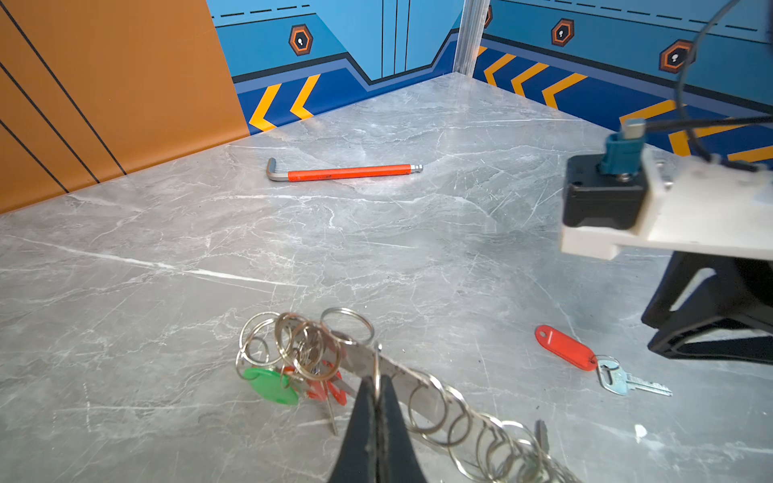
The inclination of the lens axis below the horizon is 48 degrees.
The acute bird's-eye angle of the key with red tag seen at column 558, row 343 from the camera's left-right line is 36 degrees.
